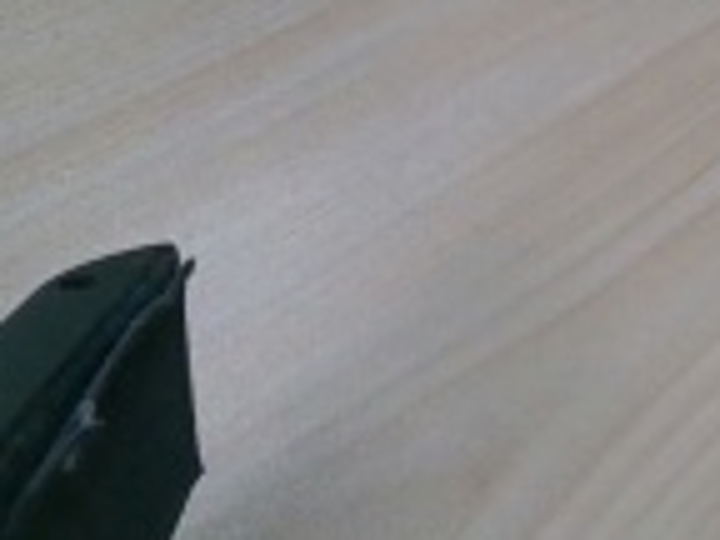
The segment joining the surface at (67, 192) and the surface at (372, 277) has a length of 4.5 centimetres.
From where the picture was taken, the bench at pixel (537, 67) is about 18.9 centimetres away.
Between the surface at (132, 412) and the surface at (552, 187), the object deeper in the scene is the surface at (552, 187).
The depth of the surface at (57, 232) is 15.4 centimetres.
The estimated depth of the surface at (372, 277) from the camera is 16.1 centimetres.
